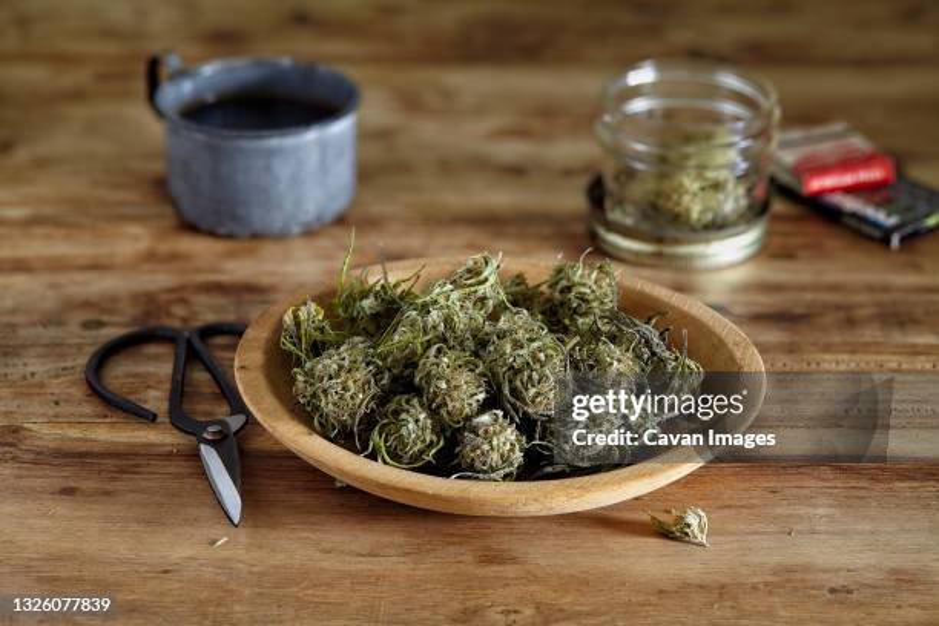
depth from camera for the scissors at (200,430)
(in cm) -> about 69.5 cm
I'm wondering whether the dried green bud at (686,183) is less wide than 10 cm. Write 1 for yes and 0 for no. -> 1
how long is the dark liquid in mug at (258,112)
(in cm) -> about 7.0 cm
length the wooden bowl at (479,493) please
(in cm) -> about 16.8 cm
What distance is there between the scissors at (200,430) and the glass jar at (685,164) (cm)? -> about 25.2 cm
gripper aperture needed for the metal mug at (255,155) (cm)? -> about 8.0 cm
How far should the jaws open to grab the glass jar at (685,164) (cm)? -> about 7.1 cm
